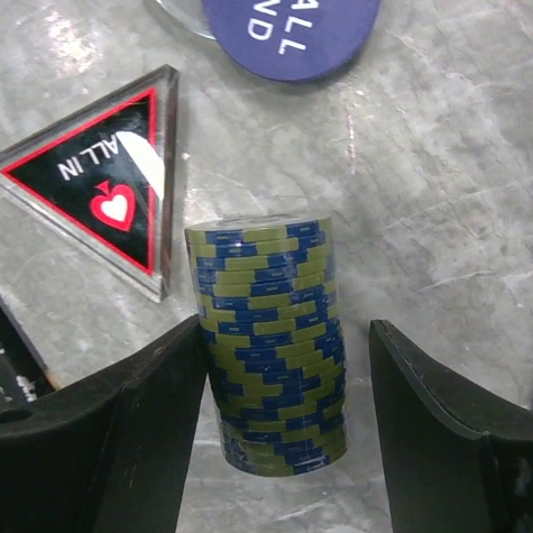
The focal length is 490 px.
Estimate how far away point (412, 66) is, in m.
0.141
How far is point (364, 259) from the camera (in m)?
0.154
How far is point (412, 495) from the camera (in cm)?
9.0
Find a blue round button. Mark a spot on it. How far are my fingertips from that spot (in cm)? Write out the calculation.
Where the fingertips would meet: at (287, 328), depth ~ 14.9 cm
Blue round button: at (292, 39), depth ~ 12.9 cm
Forward = object depth - fingertip depth = 12.9 - 14.9 = -2.0 cm
Right of the fingertips ~ 0.2 cm
Down from the fingertips ~ -7.9 cm
Total distance = sqrt(forward**2 + right**2 + down**2) = sqrt((-2.0)**2 + 0.2**2 + (-7.9)**2) = 8.2 cm
